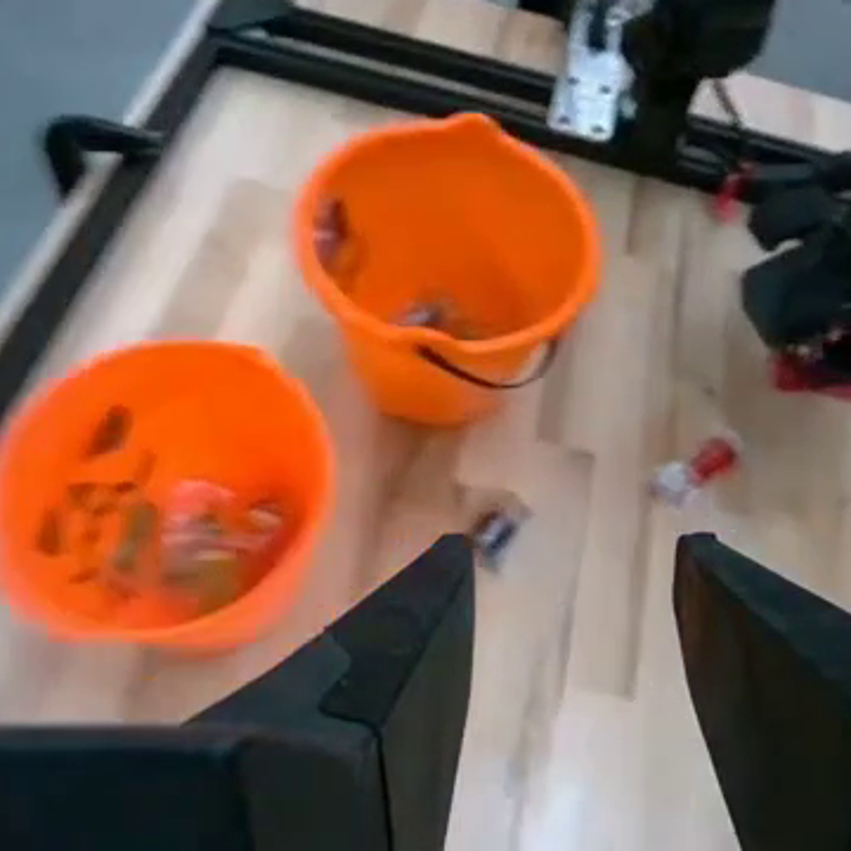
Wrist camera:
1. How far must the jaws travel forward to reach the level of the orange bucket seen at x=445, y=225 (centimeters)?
42.5 cm
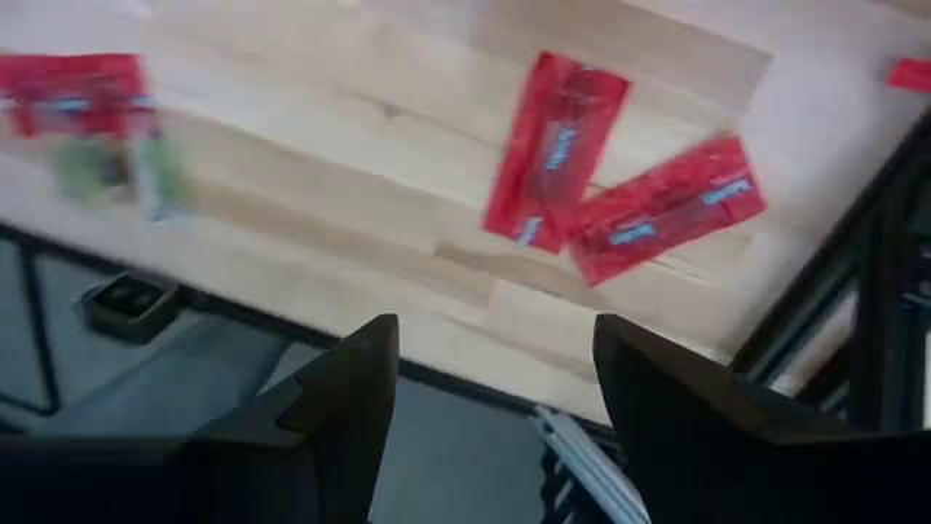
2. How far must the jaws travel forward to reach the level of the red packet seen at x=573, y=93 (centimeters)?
19.1 cm
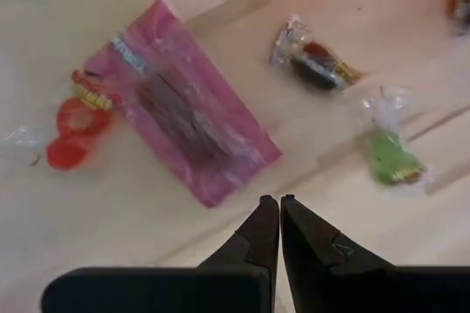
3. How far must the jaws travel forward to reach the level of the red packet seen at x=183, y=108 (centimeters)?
7.1 cm
